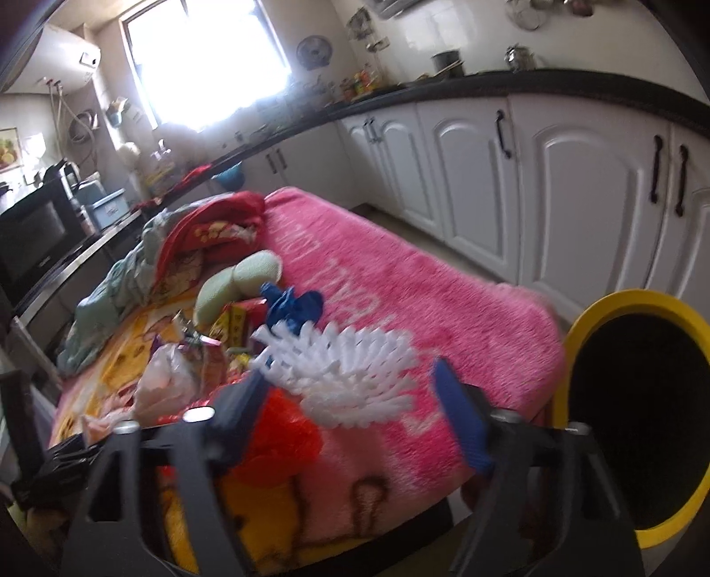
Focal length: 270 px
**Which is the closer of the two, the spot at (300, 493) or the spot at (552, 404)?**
The spot at (300, 493)

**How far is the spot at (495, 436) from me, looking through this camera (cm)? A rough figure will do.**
7cm

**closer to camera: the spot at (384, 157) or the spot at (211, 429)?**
The spot at (211, 429)

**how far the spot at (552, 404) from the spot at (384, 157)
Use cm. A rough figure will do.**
125cm

